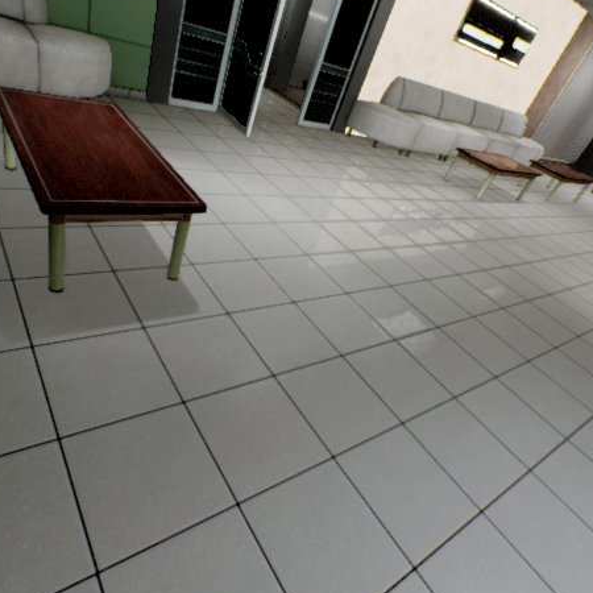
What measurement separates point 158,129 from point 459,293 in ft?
11.6

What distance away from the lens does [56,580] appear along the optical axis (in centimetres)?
120

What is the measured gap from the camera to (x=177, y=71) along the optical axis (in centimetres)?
533

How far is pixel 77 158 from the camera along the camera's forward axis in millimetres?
2202

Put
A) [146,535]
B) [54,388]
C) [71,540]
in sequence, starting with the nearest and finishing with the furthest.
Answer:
1. [71,540]
2. [146,535]
3. [54,388]

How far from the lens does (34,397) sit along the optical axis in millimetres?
1622

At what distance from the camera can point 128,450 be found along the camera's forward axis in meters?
1.59

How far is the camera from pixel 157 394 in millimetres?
1830

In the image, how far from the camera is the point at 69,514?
1.34 m

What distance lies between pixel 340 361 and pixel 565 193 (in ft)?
33.1

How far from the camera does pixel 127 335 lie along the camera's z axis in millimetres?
2044

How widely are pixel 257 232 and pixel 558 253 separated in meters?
4.42

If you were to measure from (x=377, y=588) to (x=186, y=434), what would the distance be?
35.4 inches

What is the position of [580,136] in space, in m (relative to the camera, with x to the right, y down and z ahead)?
(8.41, -4.76, 12.96)

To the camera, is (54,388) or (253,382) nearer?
(54,388)

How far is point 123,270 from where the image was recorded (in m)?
2.43

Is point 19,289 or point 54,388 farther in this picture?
point 19,289

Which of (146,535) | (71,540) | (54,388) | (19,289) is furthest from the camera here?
(19,289)

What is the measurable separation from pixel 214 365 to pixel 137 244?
1.11 m

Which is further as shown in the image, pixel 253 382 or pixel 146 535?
pixel 253 382

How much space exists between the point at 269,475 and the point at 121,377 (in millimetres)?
769

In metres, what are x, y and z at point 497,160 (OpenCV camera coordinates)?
(3.28, -2.24, 7.09)

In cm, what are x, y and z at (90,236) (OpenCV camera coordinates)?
(-130, -38, 259)
